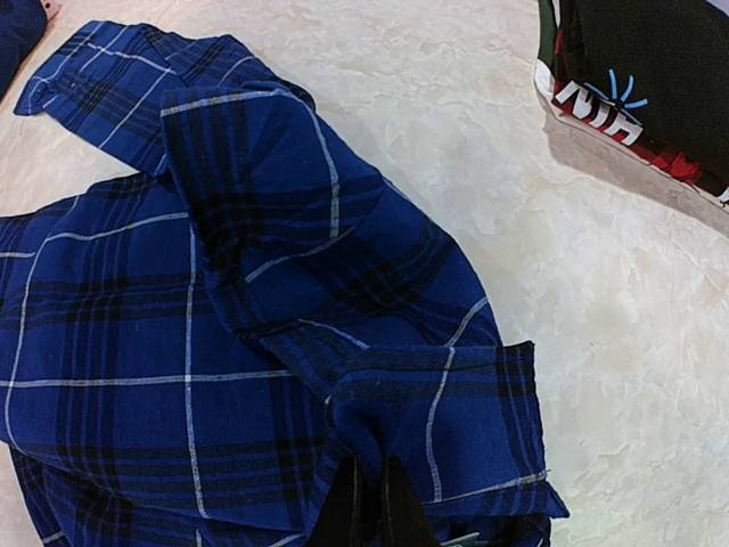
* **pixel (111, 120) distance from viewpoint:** 279 millimeters.
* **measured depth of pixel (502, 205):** 259 millimeters.
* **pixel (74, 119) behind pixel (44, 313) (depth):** 92 millimeters.
